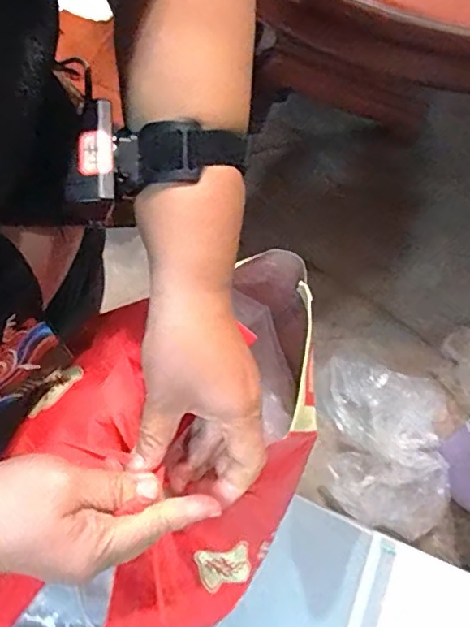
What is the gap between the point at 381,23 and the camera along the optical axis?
71.2 cm

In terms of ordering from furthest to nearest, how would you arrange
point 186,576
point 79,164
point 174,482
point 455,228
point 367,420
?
point 455,228 > point 367,420 > point 186,576 > point 174,482 > point 79,164

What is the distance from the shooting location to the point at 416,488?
123.4 cm

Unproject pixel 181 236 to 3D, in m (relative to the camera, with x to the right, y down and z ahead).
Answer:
(-0.031, -0.045, 0.313)

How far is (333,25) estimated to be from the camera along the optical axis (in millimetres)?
736

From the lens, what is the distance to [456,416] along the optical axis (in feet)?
4.434

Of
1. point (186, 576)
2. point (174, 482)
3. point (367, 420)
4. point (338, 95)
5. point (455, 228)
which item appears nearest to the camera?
point (174, 482)

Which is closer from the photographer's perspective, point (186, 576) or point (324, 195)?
point (186, 576)

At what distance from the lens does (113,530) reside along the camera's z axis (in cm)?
31.3

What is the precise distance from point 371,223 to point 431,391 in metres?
0.456

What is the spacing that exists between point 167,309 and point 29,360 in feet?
0.423

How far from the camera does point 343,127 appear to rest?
149.0 cm

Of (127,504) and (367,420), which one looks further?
(367,420)

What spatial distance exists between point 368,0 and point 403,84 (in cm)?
62.2

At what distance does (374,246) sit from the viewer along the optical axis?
4.744ft

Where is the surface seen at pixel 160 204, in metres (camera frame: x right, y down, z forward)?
(-0.044, -0.064, 0.313)

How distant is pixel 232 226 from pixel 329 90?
46.17 inches

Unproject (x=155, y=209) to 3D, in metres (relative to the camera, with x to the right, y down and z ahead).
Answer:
(-0.047, -0.061, 0.315)

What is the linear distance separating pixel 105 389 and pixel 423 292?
3.887 ft

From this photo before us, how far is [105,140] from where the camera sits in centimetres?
31.8

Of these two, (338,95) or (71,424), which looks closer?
(71,424)

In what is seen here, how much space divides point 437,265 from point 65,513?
1340mm

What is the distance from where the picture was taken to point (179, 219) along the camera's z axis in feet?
1.022
